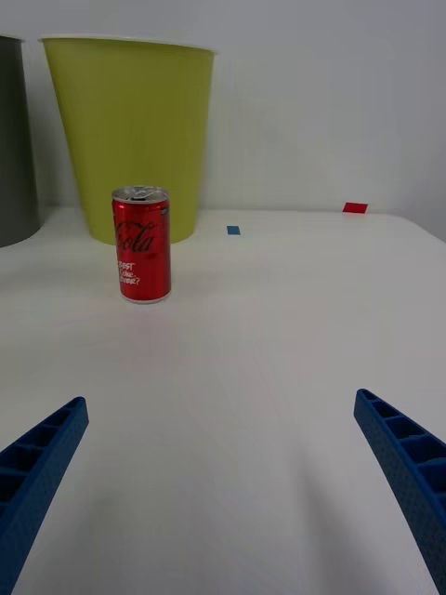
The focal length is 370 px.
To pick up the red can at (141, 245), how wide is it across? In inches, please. 1.9 in
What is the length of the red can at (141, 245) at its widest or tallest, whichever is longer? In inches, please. 4.3 in
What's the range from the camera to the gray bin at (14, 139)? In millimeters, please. 431 mm
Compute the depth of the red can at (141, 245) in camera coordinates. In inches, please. 12.9 in
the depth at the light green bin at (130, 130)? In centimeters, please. 40.2 cm
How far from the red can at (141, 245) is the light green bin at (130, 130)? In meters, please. 0.160 m
